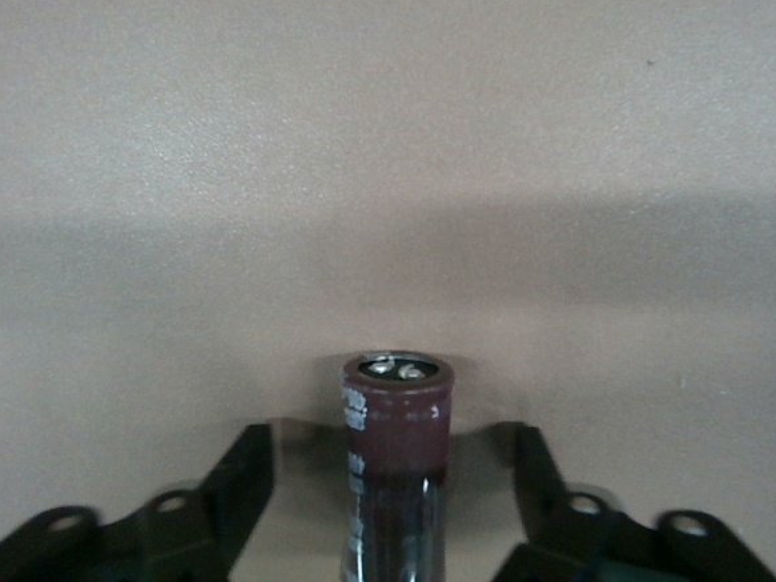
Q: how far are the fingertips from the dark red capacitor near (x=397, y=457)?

Approx. 4.5 centimeters

